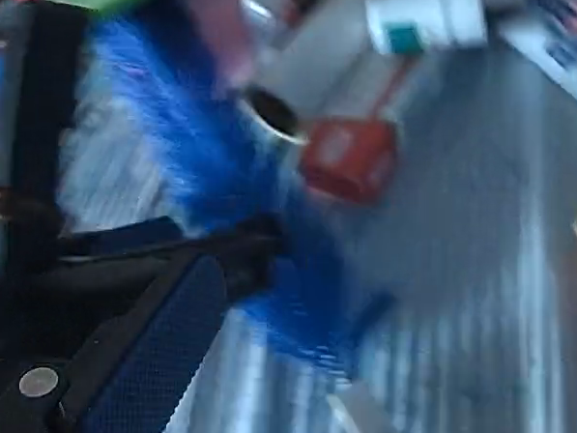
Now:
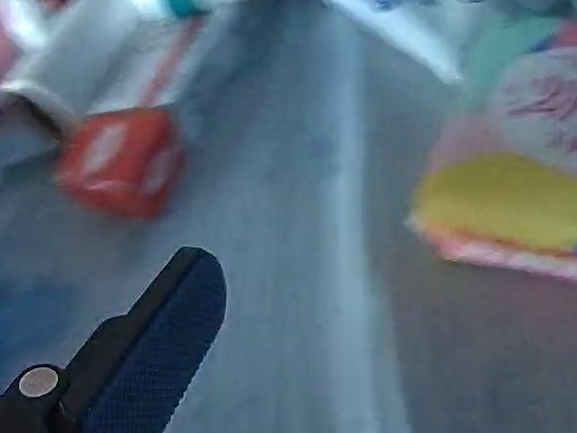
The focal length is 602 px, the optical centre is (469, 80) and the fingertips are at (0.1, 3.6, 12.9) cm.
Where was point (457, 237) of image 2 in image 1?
out of view
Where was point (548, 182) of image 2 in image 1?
out of view
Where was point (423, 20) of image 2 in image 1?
out of view
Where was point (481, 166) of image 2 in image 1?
out of view
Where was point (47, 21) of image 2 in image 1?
[283, 36]
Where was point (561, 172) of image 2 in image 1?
out of view
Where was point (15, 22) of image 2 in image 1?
[258, 34]
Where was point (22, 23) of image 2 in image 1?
[263, 35]
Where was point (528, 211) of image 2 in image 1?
out of view
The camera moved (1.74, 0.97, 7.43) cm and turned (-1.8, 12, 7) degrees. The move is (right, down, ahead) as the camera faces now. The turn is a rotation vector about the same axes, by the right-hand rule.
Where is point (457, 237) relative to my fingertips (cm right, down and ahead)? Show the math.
Match in image 1: out of view, so can't triangulate
Depth ~ 14.5 cm
Right of the camera = (x - centre x) * depth / focal length = (457 - 469) * 14.5 / 602 = -0.3 cm
Down from the camera = (y - centre y) * depth / focal length = (237 - 80) * 14.5 / 602 = 3.8 cm
Offset = (right, down, depth) - fingertips = (-0.3, 3.8, 14.5) - (0.1, 3.6, 12.9) = (-0.4, 0.2, 1.6) cm
Between the fingers? maybe
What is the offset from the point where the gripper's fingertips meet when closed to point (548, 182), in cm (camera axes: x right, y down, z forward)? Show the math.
Match in image 1: out of view, so can't triangulate
Depth ~ 13.5 cm
Right of the camera = (x - centre x) * depth / focal length = (548 - 469) * 13.5 / 602 = 1.8 cm
Down from the camera = (y - centre y) * depth / focal length = (182 - 80) * 13.5 / 602 = 2.3 cm
Offset = (right, down, depth) - fingertips = (1.8, 2.3, 13.5) - (0.1, 3.6, 12.9) = (1.7, -1.3, 0.6) cm
Between the fingers? maybe
